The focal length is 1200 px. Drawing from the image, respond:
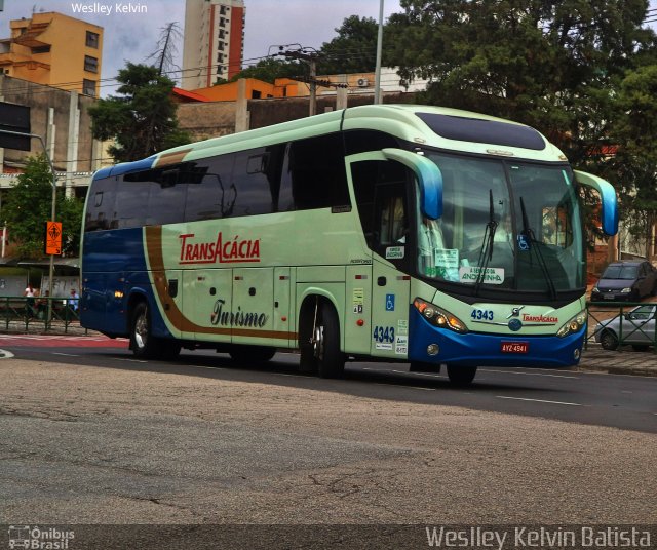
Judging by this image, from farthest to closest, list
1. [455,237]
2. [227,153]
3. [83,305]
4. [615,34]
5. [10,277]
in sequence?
[10,277] > [615,34] > [83,305] > [227,153] > [455,237]

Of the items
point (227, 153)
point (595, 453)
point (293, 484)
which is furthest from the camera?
point (227, 153)

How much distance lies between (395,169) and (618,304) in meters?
13.1

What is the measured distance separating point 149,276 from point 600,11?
910 inches

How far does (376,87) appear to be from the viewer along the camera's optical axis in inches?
1516

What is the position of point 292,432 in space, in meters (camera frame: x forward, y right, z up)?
(10.02, -0.30, -1.32)

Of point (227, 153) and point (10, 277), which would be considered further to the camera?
point (10, 277)

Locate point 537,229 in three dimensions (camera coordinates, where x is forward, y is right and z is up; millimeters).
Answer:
(16750, 2917, 638)

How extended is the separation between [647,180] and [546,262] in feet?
80.1

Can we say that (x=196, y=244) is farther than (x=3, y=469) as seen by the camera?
Yes

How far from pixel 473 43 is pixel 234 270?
22.3m

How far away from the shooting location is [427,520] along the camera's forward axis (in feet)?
20.8

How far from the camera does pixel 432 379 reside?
20078mm

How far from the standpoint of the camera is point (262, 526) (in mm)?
6098

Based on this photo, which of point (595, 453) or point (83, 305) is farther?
point (83, 305)

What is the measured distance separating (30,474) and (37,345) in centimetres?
2378

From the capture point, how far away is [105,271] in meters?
25.2

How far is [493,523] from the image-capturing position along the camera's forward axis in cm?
626

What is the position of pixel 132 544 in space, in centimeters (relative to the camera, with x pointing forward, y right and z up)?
(567, -92, -127)

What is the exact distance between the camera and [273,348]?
67.7 ft

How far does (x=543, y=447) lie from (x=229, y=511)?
149 inches

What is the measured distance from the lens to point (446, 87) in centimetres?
4016

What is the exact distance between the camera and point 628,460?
29.2 ft
